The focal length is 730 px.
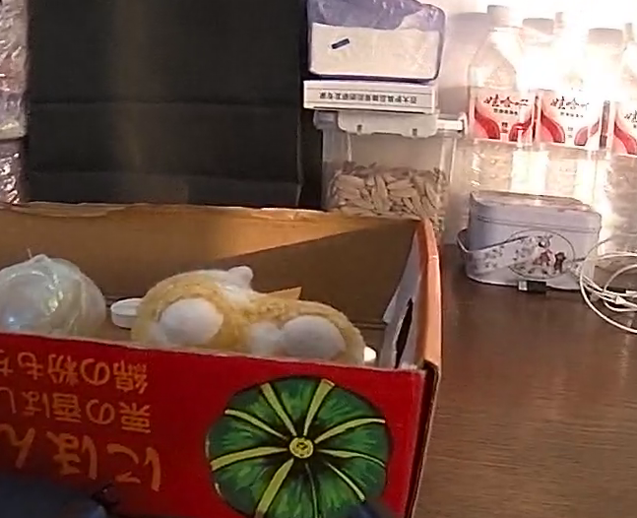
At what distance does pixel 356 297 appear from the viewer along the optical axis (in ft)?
1.47

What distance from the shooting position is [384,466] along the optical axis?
0.22 meters

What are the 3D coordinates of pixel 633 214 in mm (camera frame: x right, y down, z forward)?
(293, -47, 636)

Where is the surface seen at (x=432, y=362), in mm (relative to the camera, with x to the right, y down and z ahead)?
(35, 31, 218)

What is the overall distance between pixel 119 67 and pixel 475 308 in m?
0.36

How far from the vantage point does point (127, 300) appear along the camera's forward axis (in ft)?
1.53

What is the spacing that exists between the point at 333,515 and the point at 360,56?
0.40 meters

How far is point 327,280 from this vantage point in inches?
17.58

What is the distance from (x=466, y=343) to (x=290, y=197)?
0.22 m

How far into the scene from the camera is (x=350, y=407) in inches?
8.60

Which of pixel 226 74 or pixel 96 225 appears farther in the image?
pixel 226 74

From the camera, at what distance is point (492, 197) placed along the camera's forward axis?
0.58 meters

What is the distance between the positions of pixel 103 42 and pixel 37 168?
0.442 ft

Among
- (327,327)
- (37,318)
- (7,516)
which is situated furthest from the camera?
(37,318)

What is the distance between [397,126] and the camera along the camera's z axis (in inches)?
21.91

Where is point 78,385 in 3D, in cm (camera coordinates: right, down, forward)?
(-7.9, 4.1, 22.9)

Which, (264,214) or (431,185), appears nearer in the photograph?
(264,214)

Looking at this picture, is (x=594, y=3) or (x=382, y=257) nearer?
(x=382, y=257)

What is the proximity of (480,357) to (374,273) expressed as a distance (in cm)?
8.1

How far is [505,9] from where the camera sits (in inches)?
24.22

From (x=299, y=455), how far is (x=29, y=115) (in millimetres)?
531

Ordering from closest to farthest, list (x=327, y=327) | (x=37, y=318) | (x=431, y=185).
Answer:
(x=327, y=327)
(x=37, y=318)
(x=431, y=185)

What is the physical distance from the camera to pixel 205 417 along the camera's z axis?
0.741 feet
